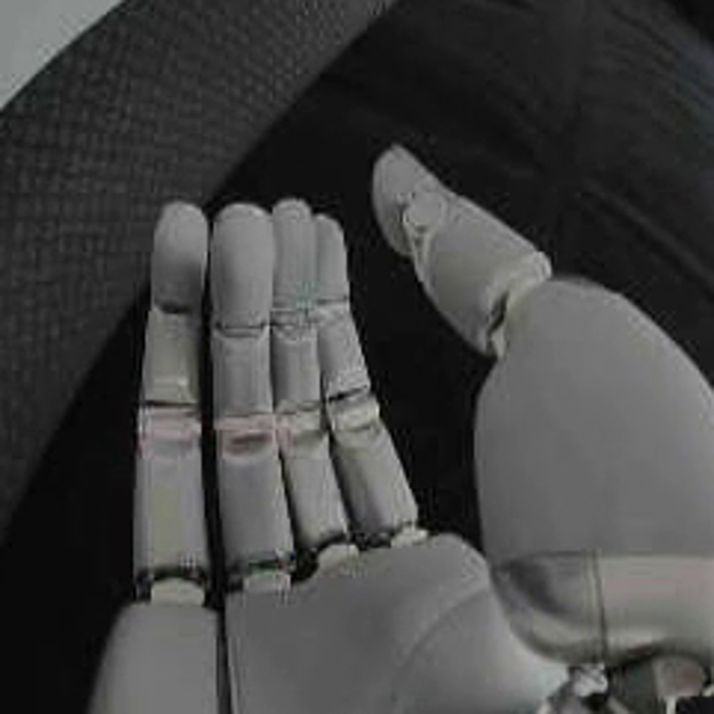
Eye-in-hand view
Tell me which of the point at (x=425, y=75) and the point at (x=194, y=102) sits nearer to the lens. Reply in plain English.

The point at (x=194, y=102) is the nearer one.

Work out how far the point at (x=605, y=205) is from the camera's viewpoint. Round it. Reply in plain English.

Roughly 79 cm from the viewpoint.

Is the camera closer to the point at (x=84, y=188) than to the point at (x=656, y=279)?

Yes

